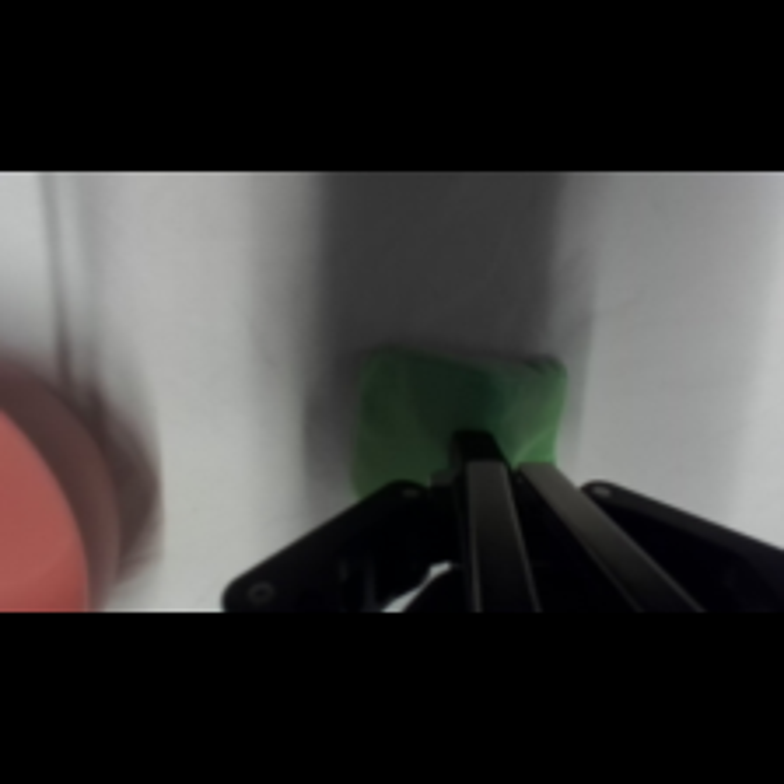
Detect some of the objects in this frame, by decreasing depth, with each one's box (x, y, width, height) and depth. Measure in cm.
- red bowl: [0, 413, 91, 199], 19.1 cm
- red bowl: [0, 364, 119, 248], 16.8 cm

